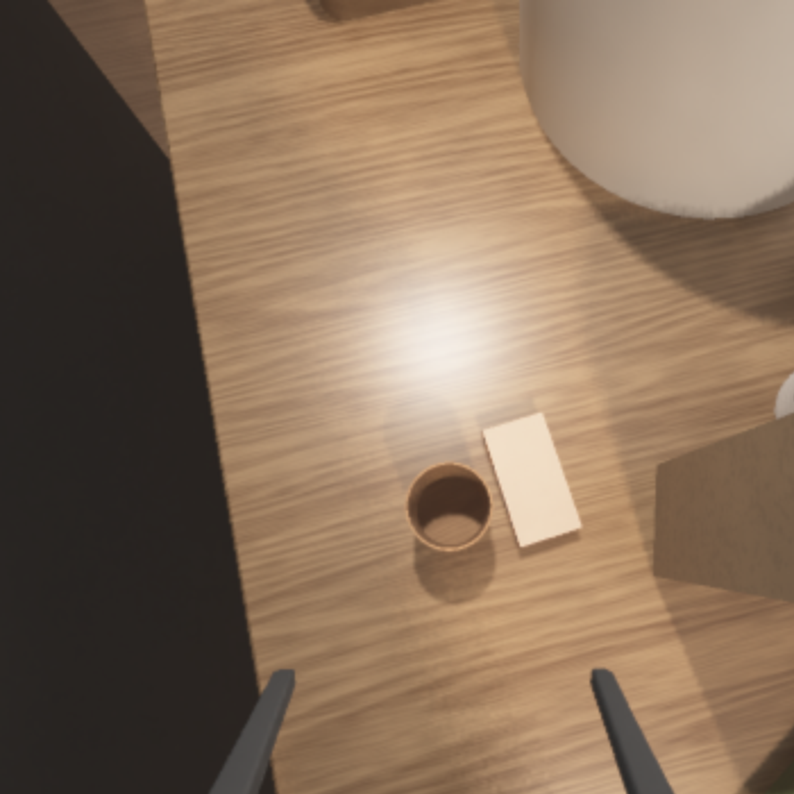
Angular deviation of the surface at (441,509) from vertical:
90 deg
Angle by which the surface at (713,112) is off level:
87 deg
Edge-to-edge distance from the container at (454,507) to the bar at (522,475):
1 centimeter
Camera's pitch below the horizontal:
76 deg
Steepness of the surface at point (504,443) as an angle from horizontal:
0 deg
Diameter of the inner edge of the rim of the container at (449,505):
4 centimeters
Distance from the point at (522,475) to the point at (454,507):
4 centimeters
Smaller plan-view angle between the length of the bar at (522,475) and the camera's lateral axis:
74 deg
